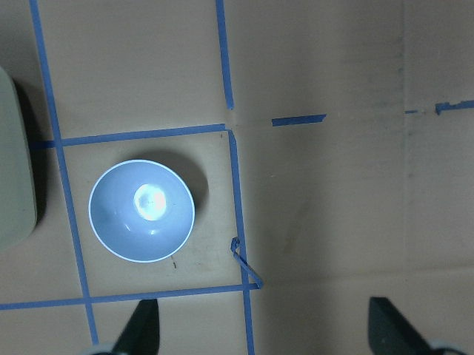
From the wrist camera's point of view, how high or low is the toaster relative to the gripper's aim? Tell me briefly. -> About 4.6 centimetres up.
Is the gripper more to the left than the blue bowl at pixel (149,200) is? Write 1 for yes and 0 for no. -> 0
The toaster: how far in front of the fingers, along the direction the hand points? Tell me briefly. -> I'd say 30.1 centimetres.
